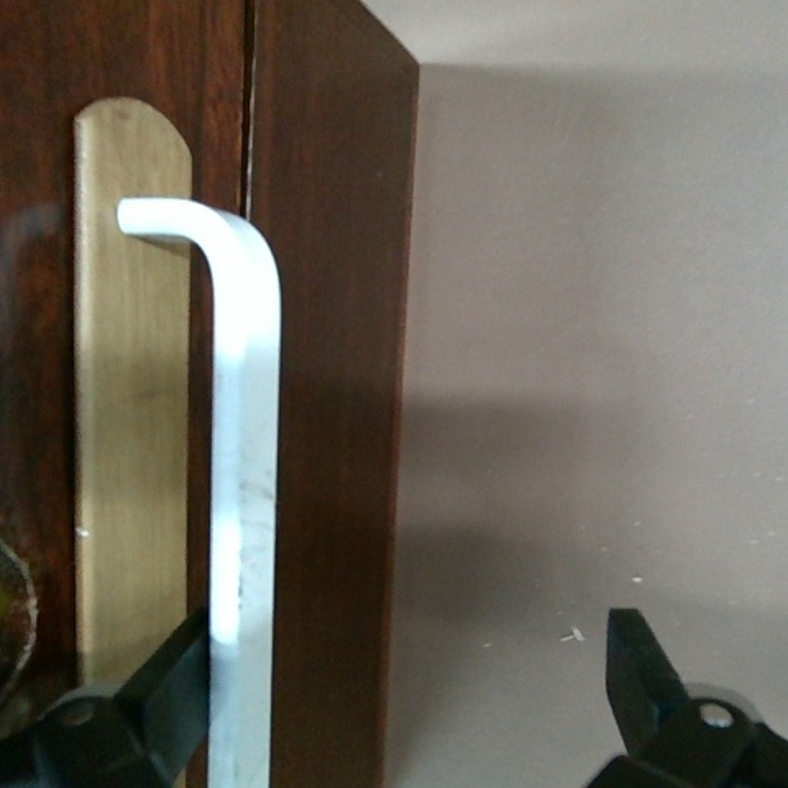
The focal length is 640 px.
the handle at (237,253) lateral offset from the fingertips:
Left: 3.4 cm
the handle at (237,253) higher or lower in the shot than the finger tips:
Higher
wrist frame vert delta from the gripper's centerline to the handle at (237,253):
Up: 9.5 cm
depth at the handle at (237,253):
12.6 cm
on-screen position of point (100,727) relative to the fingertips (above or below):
Below
